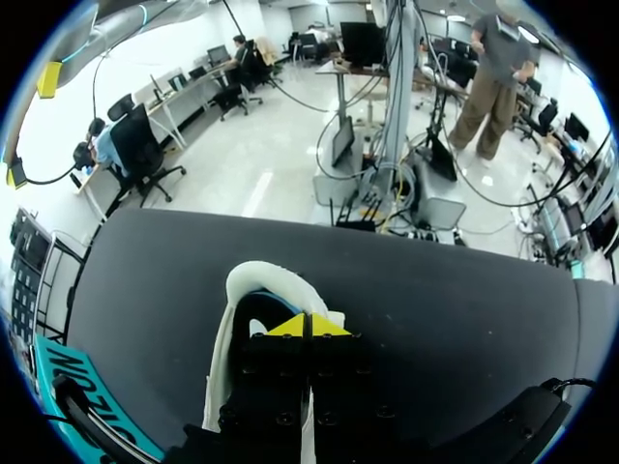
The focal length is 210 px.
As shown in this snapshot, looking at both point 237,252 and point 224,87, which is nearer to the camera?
point 237,252

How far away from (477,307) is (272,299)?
23.0cm

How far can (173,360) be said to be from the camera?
0.18m

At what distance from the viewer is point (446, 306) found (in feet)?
0.59

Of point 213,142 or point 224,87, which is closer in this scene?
point 213,142

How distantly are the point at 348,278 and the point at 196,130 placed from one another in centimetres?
318.2

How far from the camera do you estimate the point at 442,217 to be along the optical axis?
33.78 inches

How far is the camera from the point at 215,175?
1.62 metres

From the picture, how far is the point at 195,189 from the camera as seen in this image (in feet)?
5.13

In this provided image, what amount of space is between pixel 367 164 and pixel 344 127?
0.765 ft

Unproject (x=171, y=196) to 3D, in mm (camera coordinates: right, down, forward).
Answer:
(-1311, -386, 1590)

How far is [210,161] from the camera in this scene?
177.0 centimetres

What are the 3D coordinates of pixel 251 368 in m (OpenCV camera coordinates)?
(-0.023, 0.052, 0.067)

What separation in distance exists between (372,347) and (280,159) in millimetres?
1622

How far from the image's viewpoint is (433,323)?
174mm

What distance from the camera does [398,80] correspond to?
48.9 cm

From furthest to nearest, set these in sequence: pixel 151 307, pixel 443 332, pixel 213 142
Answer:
1. pixel 213 142
2. pixel 151 307
3. pixel 443 332

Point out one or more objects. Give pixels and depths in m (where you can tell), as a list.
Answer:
- shoe [261, 281]: 0.118 m
- shoebox [100, 394]
